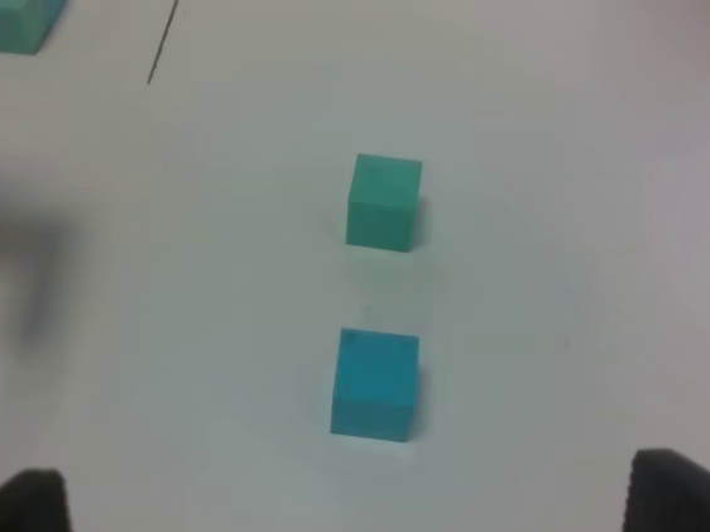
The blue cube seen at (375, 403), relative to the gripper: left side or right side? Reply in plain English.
From the hand's current position, the blue cube seen at (375, 403) is to the right.
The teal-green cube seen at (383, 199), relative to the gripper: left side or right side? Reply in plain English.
From the hand's current position, the teal-green cube seen at (383, 199) is to the right.
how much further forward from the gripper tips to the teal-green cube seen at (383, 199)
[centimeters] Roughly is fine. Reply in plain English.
In the pointing direction, the distance still to close between the jaws and the teal-green cube seen at (383, 199) is 35 cm.
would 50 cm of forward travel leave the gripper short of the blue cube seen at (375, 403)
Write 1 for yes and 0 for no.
0
